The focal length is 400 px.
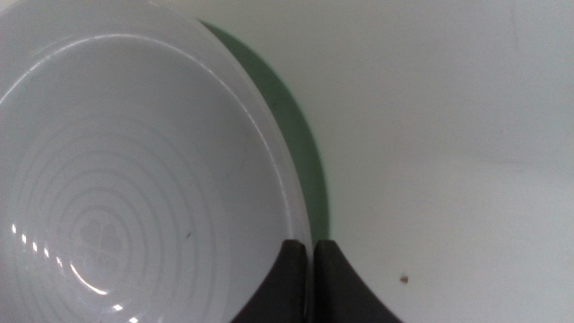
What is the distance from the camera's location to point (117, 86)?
0.176 m

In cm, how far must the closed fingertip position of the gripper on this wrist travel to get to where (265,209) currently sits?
4.3

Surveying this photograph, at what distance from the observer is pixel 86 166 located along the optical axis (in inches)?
7.01

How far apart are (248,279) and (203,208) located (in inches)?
1.31

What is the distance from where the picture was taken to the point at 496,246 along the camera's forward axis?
14.3 cm

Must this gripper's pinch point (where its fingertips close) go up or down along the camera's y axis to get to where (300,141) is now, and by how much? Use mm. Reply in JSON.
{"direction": "up", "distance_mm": 41}

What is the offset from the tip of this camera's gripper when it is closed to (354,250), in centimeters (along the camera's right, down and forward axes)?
(2.1, 0.2, 3.8)

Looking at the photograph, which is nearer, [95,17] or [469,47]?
[469,47]

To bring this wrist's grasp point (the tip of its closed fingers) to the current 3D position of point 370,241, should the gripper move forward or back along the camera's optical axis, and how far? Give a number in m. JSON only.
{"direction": "forward", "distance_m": 0.036}

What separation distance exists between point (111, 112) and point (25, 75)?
5.4 cm

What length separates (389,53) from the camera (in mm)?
161

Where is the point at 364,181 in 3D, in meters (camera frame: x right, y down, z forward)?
(0.033, 0.007, 0.158)

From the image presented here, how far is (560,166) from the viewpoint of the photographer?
14.0cm

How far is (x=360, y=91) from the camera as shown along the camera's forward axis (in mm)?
162

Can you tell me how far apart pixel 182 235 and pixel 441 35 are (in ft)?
0.422

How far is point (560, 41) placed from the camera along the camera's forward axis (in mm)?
144

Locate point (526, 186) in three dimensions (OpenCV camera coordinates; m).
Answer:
(0.086, 0.008, 0.142)

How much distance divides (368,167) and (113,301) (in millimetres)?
120

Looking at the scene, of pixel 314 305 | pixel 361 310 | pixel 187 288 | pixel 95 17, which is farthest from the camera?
pixel 95 17

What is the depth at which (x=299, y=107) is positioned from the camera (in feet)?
0.554

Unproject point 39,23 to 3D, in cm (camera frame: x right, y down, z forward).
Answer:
(-11.5, -6.6, 19.2)

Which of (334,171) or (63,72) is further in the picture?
(63,72)

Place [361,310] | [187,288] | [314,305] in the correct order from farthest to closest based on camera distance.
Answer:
[187,288] → [314,305] → [361,310]

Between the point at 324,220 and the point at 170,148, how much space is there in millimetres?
69

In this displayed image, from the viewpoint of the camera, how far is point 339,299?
0.084 meters

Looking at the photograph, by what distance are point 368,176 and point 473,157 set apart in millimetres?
38
